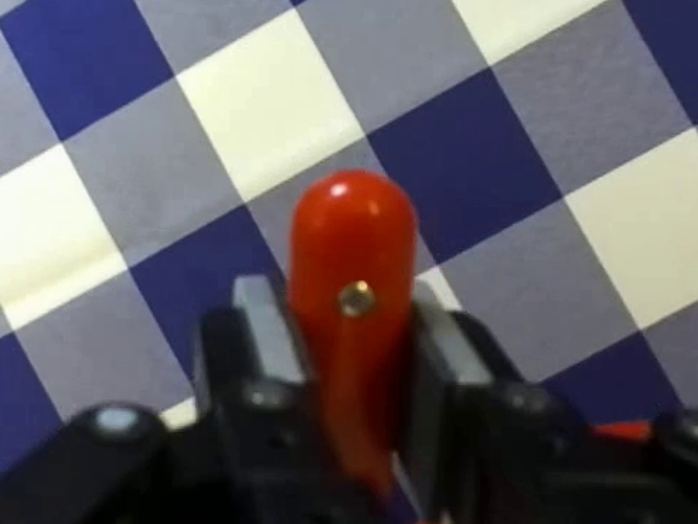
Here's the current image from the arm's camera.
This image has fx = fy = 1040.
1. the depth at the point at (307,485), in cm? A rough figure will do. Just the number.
11
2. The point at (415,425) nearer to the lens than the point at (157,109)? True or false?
true
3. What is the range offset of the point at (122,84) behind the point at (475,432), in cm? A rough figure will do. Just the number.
17
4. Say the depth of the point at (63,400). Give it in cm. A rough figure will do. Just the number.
31
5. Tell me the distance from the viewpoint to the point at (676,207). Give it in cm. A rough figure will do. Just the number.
32
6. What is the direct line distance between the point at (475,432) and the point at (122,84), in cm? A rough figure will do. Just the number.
20
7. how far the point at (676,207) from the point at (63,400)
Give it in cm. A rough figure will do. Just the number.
19
